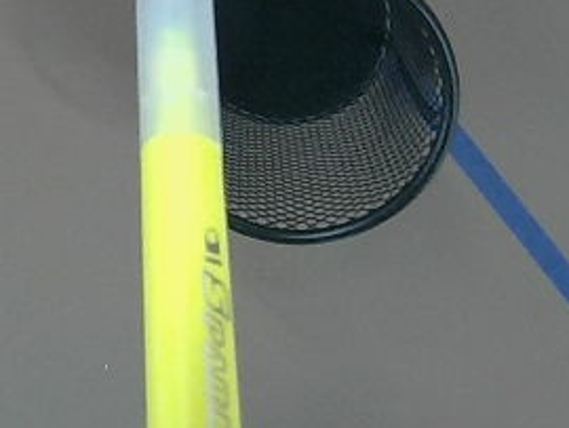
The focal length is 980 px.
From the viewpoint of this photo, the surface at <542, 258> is 42 cm away.
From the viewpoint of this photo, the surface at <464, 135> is 40 cm away.
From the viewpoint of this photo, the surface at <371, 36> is 37 cm away.
